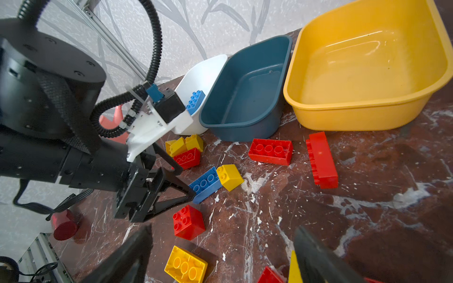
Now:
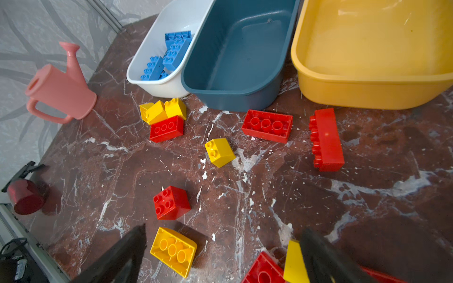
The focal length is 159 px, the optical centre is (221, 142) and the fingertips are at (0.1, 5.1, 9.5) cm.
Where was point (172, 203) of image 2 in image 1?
[188, 220]
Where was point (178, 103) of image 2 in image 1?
[196, 138]
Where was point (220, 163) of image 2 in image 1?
[230, 186]
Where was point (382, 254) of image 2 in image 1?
[392, 268]
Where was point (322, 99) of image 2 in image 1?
[317, 126]
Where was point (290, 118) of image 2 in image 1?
[289, 143]
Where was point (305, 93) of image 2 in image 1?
[302, 123]
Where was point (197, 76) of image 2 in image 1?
[212, 115]
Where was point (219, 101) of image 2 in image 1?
[230, 134]
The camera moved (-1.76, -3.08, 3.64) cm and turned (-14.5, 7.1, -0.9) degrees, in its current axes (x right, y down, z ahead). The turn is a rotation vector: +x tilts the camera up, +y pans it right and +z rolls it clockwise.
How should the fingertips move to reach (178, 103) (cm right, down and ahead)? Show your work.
Match in image 1: (196, 138)
Lens distortion: small
Corrected for the turn = (196, 138) rotated by (14.5, -7.1, 0.9) degrees = (174, 95)
Parallax in y = 95 − 103 = -8 px, too small to triangulate
Estimated depth ≈ 30.4 cm
Right of the camera ≈ -8.1 cm
Down from the camera ≈ -7.0 cm
From the fingertips = (right, down, depth) − fingertips = (-8.1, -7.0, 30.4) − (0.1, 5.1, 9.5) = (-8.2, -12.1, 20.9) cm
Would the fingertips close on that exact spot? no
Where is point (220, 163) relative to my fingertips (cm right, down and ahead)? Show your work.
Match in image 1: (230, 186)
Lens distortion: small, but non-square pixels can throw off triangulation
Estimated depth ≈ 23.8 cm
Right of the camera ≈ 0.0 cm
Down from the camera ≈ 2.9 cm
From the fingertips = (right, down, depth) − fingertips = (0.0, 2.9, 23.8) − (0.1, 5.1, 9.5) = (-0.1, -2.2, 14.3) cm
Would the fingertips close on that exact spot? no
